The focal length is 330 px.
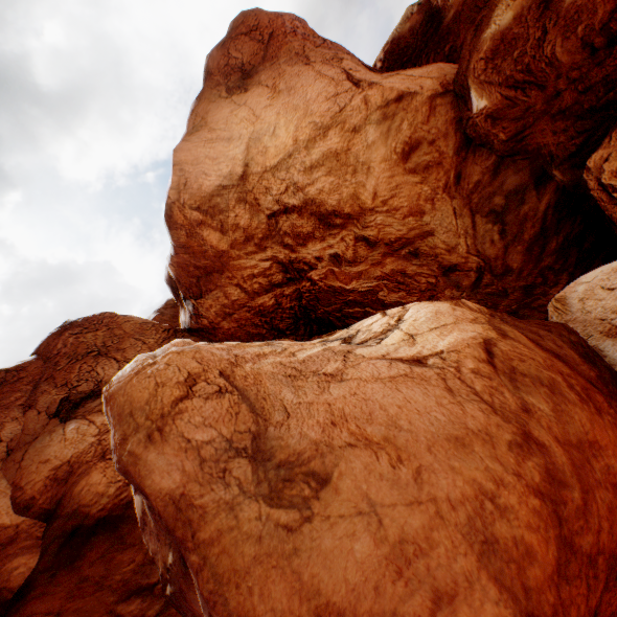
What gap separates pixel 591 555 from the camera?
3814 millimetres

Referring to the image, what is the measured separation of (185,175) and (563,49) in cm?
1597

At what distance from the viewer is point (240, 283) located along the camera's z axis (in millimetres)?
19897

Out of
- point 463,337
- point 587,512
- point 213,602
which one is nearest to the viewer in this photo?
point 213,602

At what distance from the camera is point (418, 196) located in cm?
1544

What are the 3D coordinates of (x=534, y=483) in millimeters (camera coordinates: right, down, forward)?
(2727, 2113, 3980)

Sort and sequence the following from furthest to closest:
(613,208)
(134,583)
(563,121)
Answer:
(563,121)
(613,208)
(134,583)

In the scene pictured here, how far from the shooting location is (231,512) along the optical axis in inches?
158

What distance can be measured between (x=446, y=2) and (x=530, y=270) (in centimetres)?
2382

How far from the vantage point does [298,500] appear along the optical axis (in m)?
4.01

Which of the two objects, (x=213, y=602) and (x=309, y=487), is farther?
(x=309, y=487)

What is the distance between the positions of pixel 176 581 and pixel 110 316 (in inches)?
925

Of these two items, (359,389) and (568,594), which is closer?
(568,594)

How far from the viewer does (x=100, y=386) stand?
19.0m

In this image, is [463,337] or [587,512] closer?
[587,512]

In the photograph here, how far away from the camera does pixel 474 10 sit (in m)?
24.8

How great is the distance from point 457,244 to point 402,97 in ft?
24.1

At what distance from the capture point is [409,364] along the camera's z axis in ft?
19.4

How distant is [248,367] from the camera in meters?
6.13

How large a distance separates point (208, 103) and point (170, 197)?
18.7 feet

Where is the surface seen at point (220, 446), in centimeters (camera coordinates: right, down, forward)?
(-128, 200, 480)

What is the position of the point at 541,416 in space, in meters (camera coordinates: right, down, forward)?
(3.50, 1.63, 5.00)

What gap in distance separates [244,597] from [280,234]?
15.9m
